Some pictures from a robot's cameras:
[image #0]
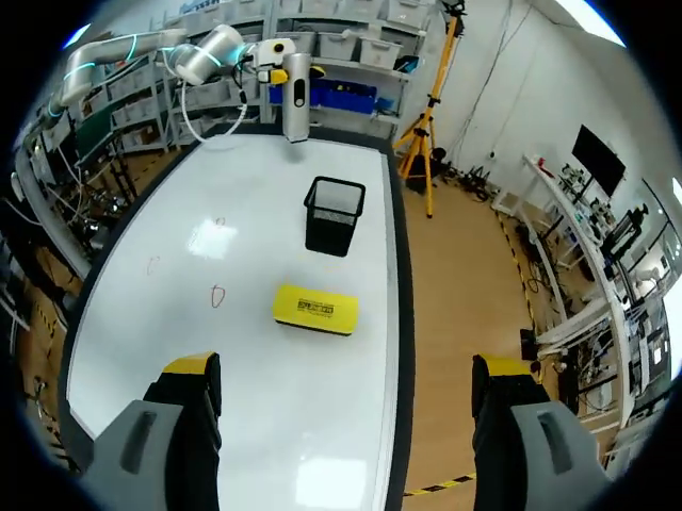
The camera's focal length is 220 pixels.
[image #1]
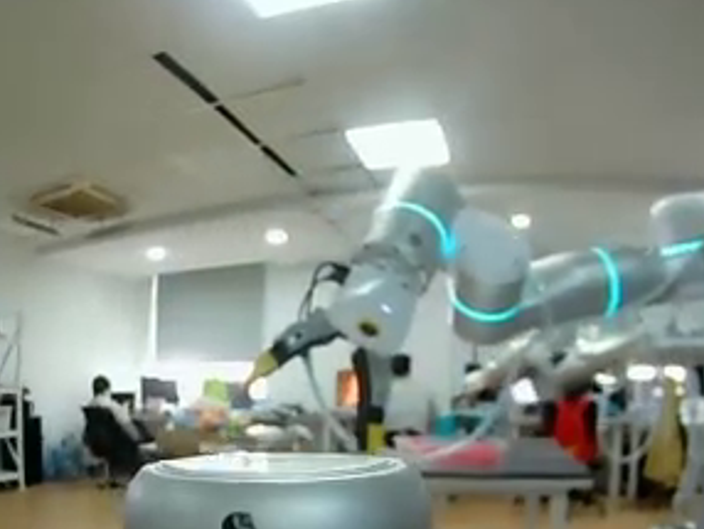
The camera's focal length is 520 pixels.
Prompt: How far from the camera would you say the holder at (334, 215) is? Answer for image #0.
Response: approx. 0.296 m

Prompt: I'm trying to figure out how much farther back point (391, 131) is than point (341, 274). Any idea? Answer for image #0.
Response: approx. 1.655 m

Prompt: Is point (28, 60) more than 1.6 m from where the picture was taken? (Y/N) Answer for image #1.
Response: Y

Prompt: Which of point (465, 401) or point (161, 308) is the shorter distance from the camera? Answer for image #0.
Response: point (161, 308)

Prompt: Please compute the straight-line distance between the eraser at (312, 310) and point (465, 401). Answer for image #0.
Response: approx. 1.185 m

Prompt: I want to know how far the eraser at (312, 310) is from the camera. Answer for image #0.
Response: approx. 0.279 m

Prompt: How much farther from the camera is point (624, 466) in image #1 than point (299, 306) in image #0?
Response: 3.788 m

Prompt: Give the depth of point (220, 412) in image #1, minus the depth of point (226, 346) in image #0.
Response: 2.049 m

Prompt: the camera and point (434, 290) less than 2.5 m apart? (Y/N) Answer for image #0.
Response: Y

